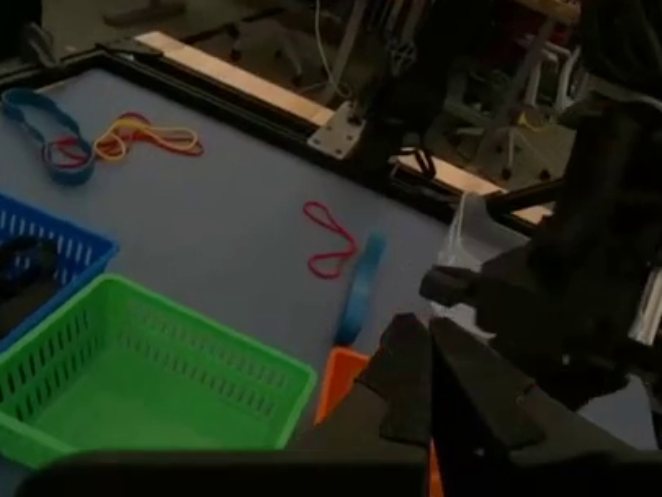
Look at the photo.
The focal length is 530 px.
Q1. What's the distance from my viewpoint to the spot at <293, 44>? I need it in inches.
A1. Depth: 131.5 inches.

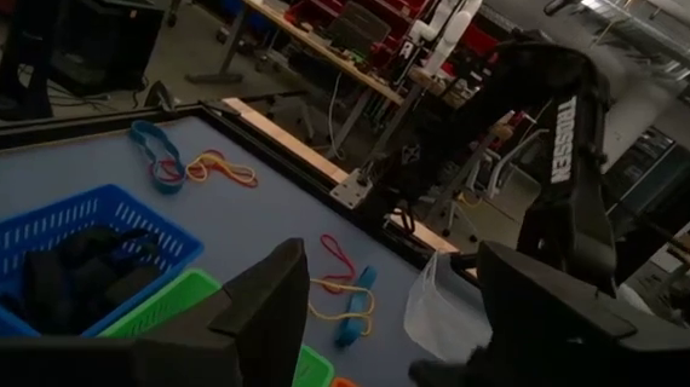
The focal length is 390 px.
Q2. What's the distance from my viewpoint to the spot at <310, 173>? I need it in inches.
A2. Depth: 29.3 inches.

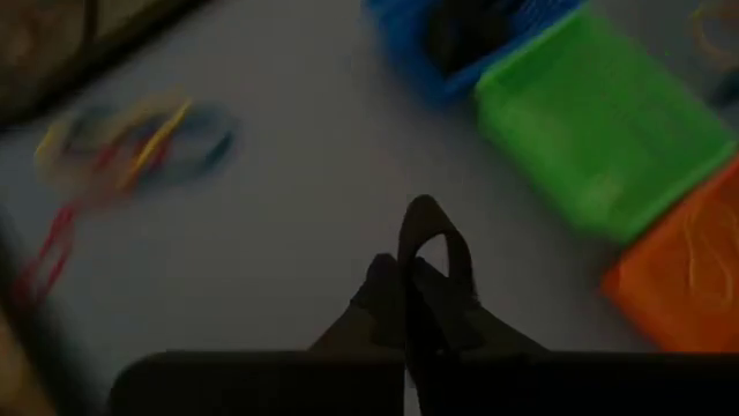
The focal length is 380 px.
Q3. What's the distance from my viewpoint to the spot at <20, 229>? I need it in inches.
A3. Depth: 12.7 inches.

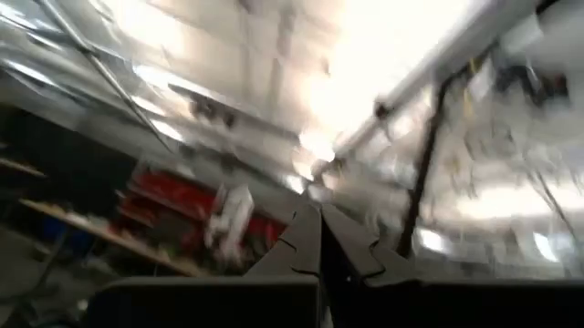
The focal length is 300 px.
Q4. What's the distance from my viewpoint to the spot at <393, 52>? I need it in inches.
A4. Depth: 64.7 inches.

